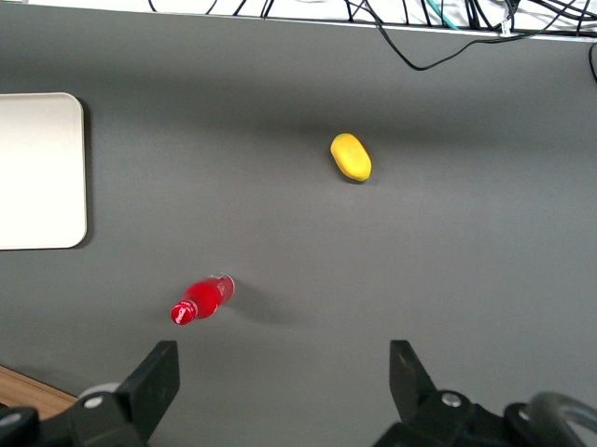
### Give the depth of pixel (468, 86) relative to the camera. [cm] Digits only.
62.1

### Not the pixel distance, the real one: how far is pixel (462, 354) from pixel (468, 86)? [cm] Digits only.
45.9

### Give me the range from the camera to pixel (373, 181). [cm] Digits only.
62.7

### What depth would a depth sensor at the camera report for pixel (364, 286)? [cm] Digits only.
63.8

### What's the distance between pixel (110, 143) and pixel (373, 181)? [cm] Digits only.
45.4

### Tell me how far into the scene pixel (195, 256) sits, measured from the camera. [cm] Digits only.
64.0

